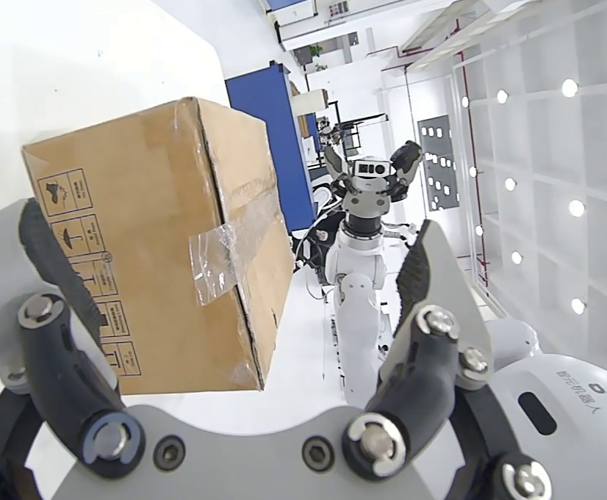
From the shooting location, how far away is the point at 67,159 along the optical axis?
0.253m

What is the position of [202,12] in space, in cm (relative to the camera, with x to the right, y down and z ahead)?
(-92.9, -225.9, 300.0)

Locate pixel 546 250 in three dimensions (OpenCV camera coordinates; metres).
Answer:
(4.380, -0.005, 7.017)

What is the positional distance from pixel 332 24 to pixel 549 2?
10.986ft

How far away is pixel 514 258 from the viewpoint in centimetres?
789.8

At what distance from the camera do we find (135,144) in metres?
0.247

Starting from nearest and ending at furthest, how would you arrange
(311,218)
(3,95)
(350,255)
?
(3,95) < (350,255) < (311,218)

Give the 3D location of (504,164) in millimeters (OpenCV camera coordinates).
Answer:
(3963, -1697, 7420)

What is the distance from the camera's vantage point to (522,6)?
222.09 inches

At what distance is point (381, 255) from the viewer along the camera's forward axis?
0.648 meters

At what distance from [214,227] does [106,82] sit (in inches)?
11.12

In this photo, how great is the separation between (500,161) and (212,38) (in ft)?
21.316

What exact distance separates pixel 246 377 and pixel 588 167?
6930 millimetres

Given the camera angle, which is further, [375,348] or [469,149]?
[469,149]

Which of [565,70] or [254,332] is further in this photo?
[565,70]

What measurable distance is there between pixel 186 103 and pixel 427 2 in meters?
7.153

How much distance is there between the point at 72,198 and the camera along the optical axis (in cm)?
26.3

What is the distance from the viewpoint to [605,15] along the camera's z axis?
4448 mm

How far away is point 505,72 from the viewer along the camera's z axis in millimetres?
6647

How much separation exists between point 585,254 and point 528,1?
4068mm

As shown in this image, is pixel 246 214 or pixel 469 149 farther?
pixel 469 149

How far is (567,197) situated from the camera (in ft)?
20.455

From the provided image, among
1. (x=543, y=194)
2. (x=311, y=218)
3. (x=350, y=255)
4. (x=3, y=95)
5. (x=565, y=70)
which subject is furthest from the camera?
(x=543, y=194)
